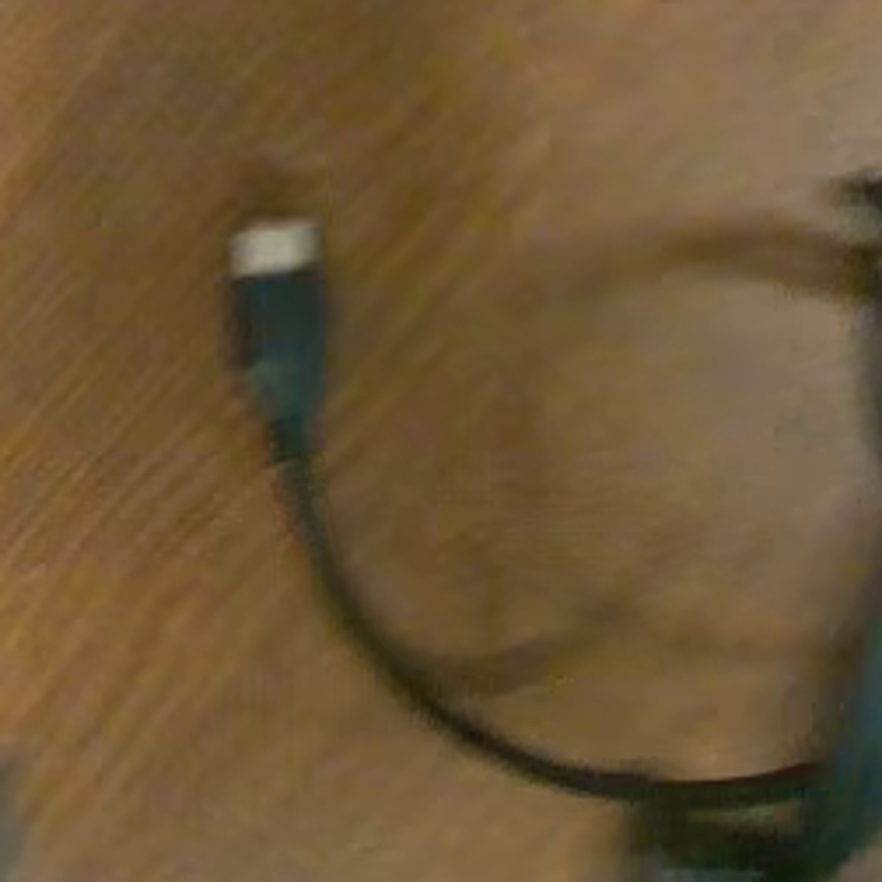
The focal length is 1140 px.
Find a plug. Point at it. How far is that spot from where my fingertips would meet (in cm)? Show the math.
Where the fingertips would meet: at (316, 814), depth: about 9.5 cm
Plug: at (274, 246), depth: about 25.5 cm
Forward = object depth - fingertip depth = 25.5 - 9.5 = 16.0 cm
Right of the fingertips: about -1.1 cm
Down from the fingertips: about -7.1 cm
Straight-line distance = sqrt(forward^2 + right^2 + down^2) = sqrt(16.0^2 + (-1.1)^2 + (-7.1)^2) = 17.5 cm
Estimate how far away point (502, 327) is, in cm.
25.6
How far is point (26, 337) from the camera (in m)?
0.26
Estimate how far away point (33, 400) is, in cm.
26.0
